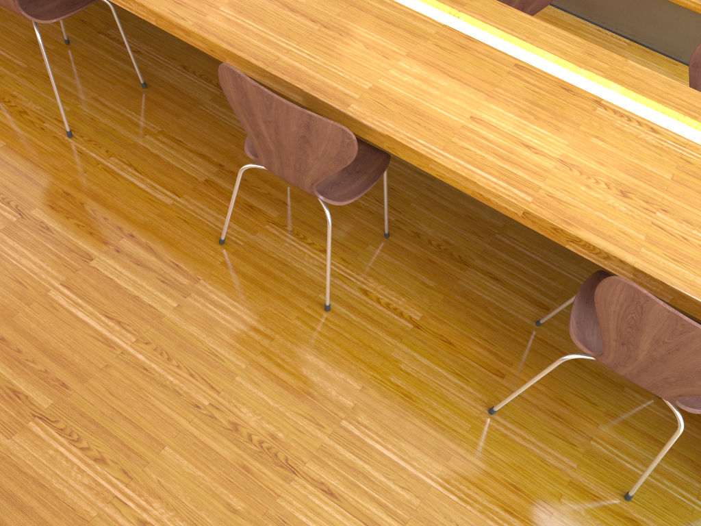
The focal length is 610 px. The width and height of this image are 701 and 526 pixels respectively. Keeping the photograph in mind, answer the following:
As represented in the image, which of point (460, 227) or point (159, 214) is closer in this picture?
point (159, 214)

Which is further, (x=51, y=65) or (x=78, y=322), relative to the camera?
(x=51, y=65)

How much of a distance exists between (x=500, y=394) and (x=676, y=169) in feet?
2.49

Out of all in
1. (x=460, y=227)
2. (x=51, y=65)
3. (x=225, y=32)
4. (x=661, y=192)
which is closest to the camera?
(x=661, y=192)

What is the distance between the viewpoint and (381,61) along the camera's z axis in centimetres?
162

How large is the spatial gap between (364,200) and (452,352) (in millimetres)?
636

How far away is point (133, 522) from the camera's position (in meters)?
1.43

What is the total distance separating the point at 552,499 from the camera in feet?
5.23

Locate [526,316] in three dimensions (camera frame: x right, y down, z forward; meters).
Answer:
(0.56, 0.17, 1.93)

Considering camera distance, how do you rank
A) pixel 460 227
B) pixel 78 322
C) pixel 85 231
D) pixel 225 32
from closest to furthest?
pixel 225 32, pixel 78 322, pixel 85 231, pixel 460 227

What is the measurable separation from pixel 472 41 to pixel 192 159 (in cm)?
103

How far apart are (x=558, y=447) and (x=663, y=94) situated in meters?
1.03

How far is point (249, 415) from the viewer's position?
162cm

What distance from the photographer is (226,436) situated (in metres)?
1.58

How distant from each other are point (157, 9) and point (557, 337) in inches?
59.1

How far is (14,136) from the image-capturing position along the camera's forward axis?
6.88ft

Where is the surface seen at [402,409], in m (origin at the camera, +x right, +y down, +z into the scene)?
(0.15, 0.41, 1.69)

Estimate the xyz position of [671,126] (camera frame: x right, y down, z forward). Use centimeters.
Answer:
(87, -37, 165)

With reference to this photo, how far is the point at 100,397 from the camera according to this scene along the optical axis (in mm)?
1598

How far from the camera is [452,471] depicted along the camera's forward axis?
160cm

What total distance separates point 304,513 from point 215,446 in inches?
11.1

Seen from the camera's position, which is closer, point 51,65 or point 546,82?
point 546,82

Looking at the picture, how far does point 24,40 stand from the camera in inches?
94.6
